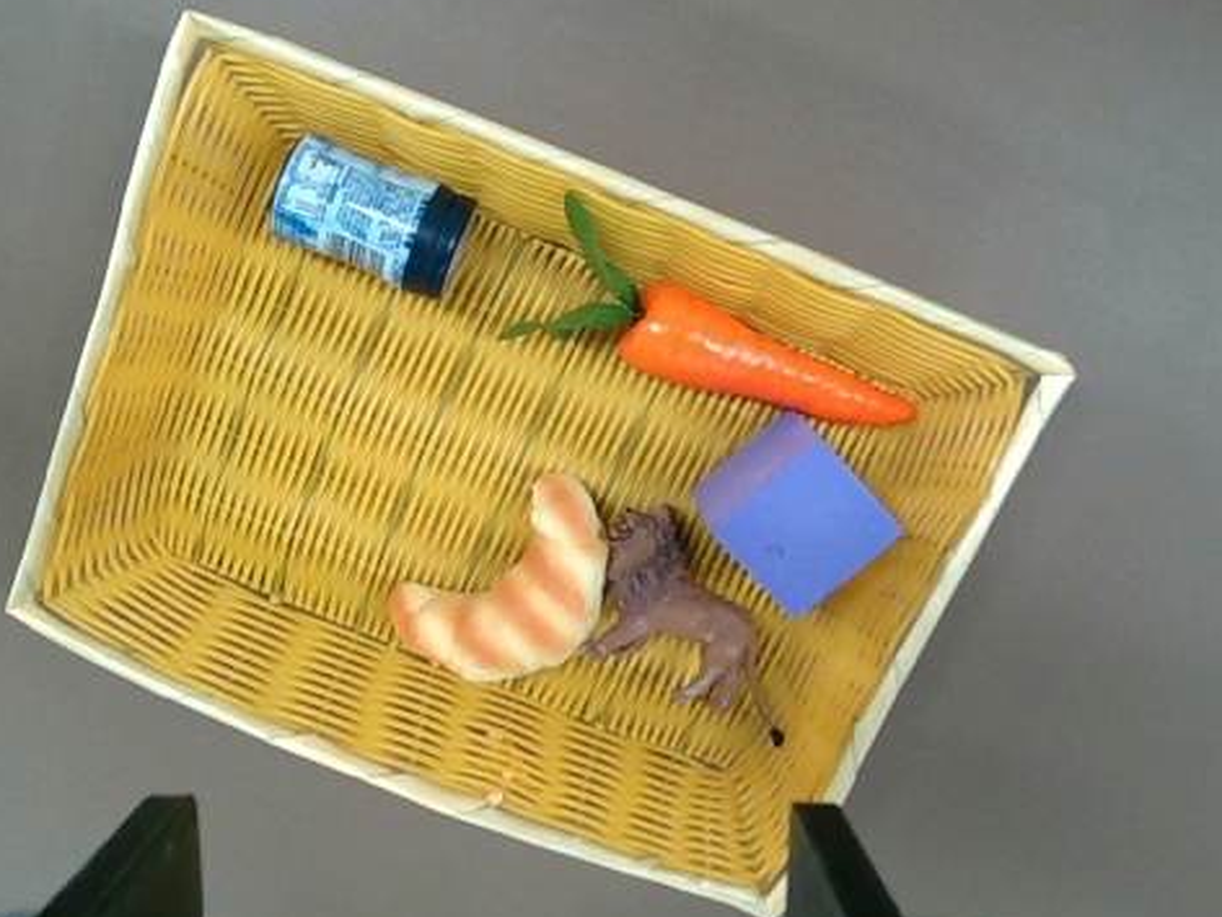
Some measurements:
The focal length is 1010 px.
To pick up the yellow basket at column 296, row 436, how wide is it across? Answer: 15.1 in
